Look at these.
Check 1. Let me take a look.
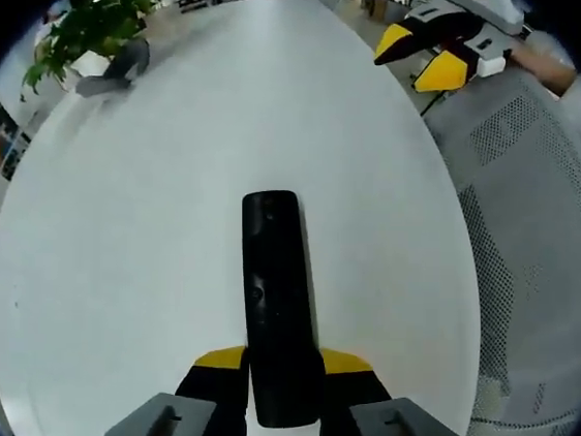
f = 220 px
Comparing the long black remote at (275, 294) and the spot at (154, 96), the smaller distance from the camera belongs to the long black remote at (275, 294).
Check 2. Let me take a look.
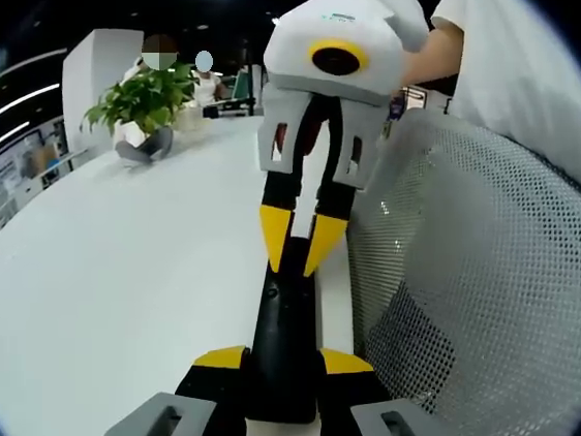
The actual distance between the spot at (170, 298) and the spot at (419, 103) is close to 573.8 cm.
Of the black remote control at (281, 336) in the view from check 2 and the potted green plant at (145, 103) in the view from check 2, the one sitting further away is the potted green plant.
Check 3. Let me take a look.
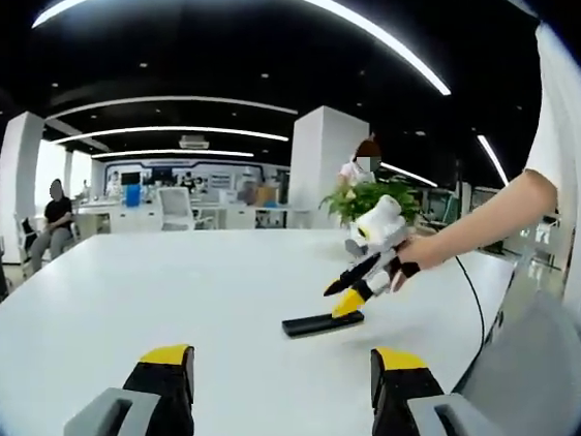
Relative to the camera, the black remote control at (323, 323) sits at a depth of 33.3 cm.
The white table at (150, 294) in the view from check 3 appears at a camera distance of 37.9 cm.
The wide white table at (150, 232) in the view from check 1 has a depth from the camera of 15.0 cm.
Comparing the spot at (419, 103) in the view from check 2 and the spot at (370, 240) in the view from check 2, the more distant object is the spot at (419, 103) in the view from check 2.
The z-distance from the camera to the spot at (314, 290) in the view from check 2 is 16.3 cm.
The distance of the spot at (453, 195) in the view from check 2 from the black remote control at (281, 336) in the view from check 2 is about 16.8 cm.
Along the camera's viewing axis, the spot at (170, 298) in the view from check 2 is 15.1 cm out.
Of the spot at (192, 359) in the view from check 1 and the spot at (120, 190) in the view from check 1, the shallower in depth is the spot at (192, 359) in the view from check 1.
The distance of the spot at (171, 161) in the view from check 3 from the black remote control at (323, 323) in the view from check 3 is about 568.4 cm.
